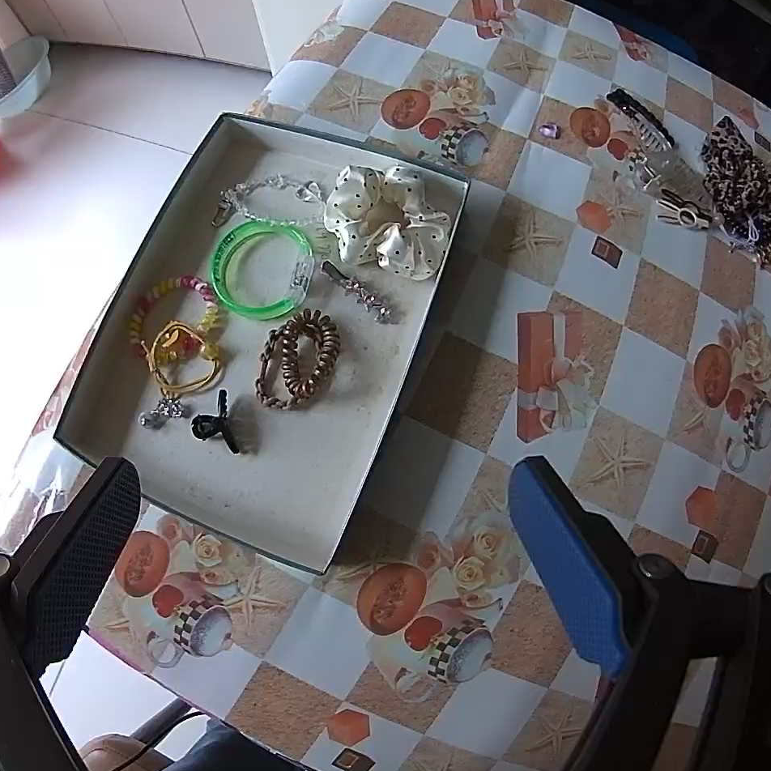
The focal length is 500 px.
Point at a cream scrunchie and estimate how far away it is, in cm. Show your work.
Position in the image: (382, 219)
Opposite edges: (325, 201), (448, 233)
Size in the image = sqrt((448 - 325)^2 + (233 - 201)^2) = 127 px
True size ≈ 9.3 cm
Distance = focal length * true size / size in the image = 500 * 9.3 / 127 = 36.6 cm
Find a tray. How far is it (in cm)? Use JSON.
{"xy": [283, 497], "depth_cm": 32.1}
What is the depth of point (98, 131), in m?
1.209
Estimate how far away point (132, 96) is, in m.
1.225
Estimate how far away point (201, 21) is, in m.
0.999
